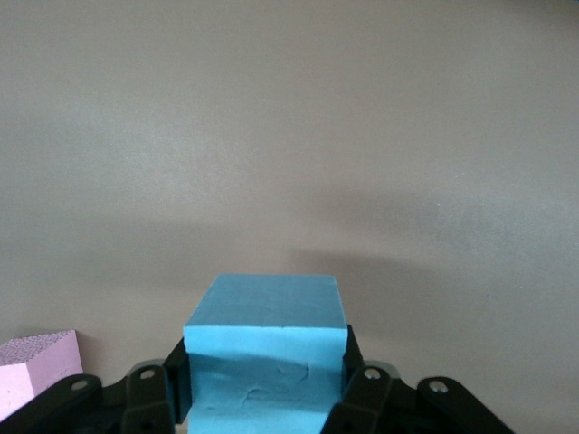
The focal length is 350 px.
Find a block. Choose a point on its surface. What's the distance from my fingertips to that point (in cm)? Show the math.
Where the fingertips would meet: at (270, 353), depth: about 16.4 cm
Block: at (266, 336), depth: about 12.8 cm
Ahead = object depth - fingertip depth = 12.8 - 16.4 = -3.6 cm
Right of the fingertips: about 0.1 cm
Down from the fingertips: about -2.0 cm
Straight-line distance = sqrt(ahead^2 + right^2 + down^2) = sqrt((-3.6)^2 + 0.1^2 + (-2.0)^2) = 4.1 cm
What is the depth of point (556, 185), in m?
0.305
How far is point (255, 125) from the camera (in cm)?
30.2
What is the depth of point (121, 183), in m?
0.308
